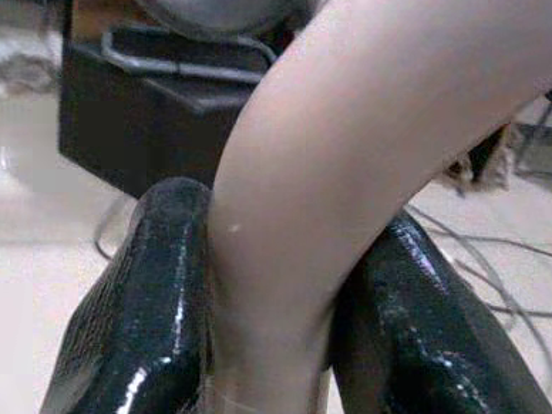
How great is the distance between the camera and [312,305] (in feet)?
0.240

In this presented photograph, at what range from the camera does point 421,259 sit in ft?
0.231

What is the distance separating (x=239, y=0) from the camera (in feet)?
3.533

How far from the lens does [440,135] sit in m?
0.062

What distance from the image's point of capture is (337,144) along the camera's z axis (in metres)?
0.061

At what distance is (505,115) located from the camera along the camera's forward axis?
0.214ft

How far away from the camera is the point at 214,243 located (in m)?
0.073

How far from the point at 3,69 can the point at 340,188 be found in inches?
61.57

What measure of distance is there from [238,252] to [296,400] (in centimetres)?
3.0

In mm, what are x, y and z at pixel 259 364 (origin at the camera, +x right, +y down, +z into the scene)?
(-2, 21, 81)

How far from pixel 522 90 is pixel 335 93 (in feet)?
0.066

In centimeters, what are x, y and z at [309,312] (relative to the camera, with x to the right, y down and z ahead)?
(0.4, 1.3, 7.4)

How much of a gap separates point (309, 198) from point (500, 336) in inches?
1.00

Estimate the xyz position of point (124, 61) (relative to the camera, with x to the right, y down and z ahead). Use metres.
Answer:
(-0.292, -0.279, 1.072)

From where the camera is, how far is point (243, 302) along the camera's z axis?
74mm

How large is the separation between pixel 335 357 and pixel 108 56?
1.095 m

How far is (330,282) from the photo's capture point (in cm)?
7.1
